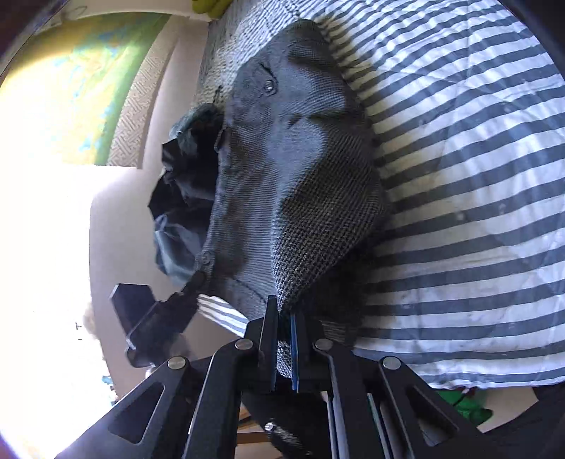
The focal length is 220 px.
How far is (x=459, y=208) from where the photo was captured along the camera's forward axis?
0.105 m

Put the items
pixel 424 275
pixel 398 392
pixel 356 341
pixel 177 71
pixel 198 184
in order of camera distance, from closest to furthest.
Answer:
pixel 398 392 → pixel 424 275 → pixel 356 341 → pixel 198 184 → pixel 177 71

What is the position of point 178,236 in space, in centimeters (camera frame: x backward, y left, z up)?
(-44.9, 23.4, 1.7)

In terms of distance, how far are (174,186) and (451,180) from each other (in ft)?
1.487

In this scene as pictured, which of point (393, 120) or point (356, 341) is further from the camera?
point (356, 341)

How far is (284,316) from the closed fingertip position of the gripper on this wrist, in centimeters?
2.1

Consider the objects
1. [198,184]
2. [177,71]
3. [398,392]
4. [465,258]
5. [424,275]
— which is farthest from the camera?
[177,71]

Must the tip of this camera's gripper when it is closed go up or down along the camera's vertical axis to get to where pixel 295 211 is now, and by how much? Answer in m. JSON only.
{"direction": "up", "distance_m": 0.055}

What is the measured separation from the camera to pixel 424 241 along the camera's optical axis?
12.8cm

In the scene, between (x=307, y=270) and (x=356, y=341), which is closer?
(x=307, y=270)

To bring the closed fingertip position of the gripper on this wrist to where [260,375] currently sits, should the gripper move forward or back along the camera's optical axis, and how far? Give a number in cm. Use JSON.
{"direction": "back", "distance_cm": 6.3}

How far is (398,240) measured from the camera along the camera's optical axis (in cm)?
14.5

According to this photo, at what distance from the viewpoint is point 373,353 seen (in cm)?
16.1

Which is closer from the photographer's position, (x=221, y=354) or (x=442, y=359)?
(x=221, y=354)

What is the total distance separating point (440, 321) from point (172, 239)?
531 millimetres

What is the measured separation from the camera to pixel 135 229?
0.647 m

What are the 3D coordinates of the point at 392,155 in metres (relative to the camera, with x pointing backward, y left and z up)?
(-0.143, -0.084, 0.068)

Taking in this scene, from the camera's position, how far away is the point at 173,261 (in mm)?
546

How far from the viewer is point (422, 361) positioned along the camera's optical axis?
0.404 ft

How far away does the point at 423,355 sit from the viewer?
0.405ft

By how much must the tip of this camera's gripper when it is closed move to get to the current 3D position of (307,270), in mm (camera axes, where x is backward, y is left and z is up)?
(17, -11, 23)

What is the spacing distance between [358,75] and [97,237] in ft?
2.742

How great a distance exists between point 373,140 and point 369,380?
168 mm

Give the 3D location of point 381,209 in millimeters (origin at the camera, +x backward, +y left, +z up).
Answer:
(-122, -60, 21)

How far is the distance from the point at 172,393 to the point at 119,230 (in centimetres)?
78.6

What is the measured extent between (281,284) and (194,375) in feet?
0.208

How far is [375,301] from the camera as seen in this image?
0.529ft
